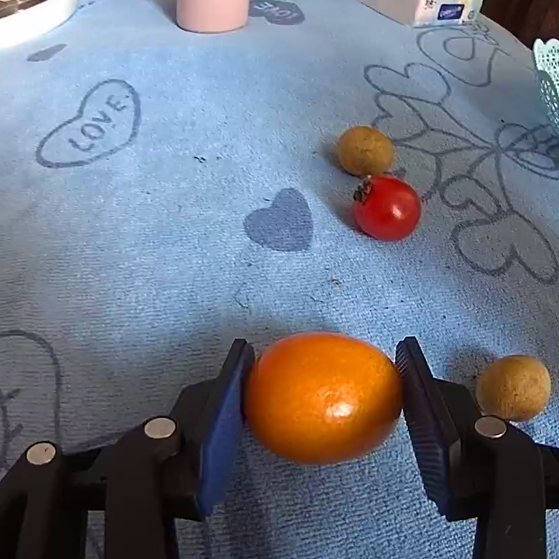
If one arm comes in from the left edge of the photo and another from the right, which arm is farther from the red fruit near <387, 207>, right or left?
left
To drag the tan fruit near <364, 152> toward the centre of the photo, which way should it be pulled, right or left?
left
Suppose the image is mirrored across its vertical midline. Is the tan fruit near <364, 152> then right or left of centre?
left
